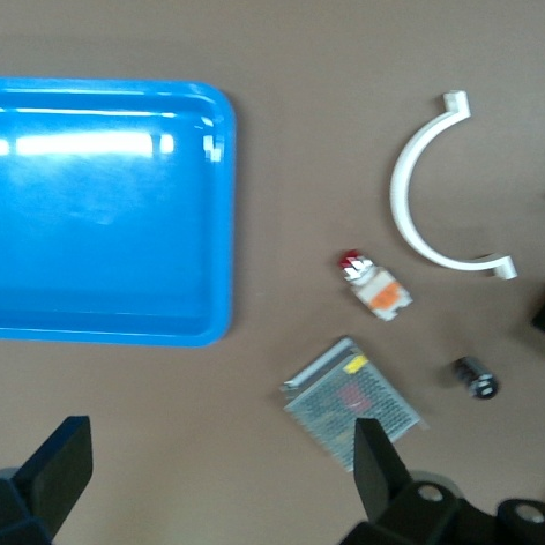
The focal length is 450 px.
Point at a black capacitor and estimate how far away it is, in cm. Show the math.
Pixel: (471, 372)
Endpoints: (457, 360), (493, 396)
Apparent size = √((493 − 457)² + (396 − 360)²) = 51 px
Actual size ≈ 5.2 cm
Depth = focal length × actual size ÷ apparent size = 450 × 5.2 ÷ 51 = 45.9 cm
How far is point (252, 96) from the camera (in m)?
0.45
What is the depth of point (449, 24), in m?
0.43
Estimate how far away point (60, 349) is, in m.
0.51
